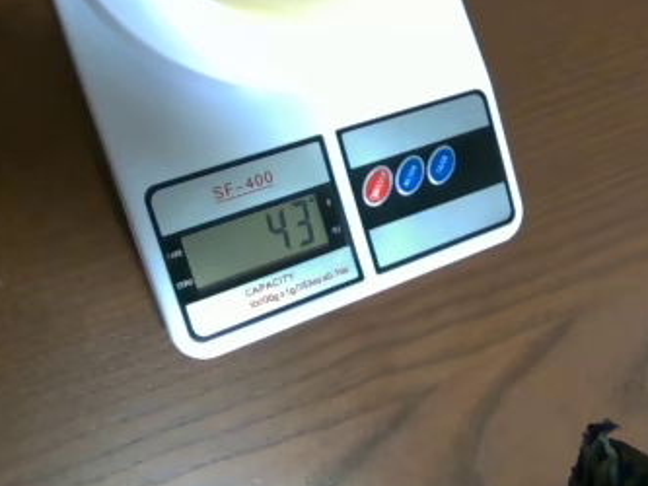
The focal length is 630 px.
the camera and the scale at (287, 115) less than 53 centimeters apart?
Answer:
Yes
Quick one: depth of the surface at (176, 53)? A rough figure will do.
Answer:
20 centimeters
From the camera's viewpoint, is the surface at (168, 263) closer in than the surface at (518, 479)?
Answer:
Yes
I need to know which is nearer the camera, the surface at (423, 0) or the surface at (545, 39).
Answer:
The surface at (423, 0)
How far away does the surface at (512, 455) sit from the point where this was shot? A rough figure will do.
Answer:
27 centimeters
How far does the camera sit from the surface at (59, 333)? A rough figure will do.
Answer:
21 centimeters
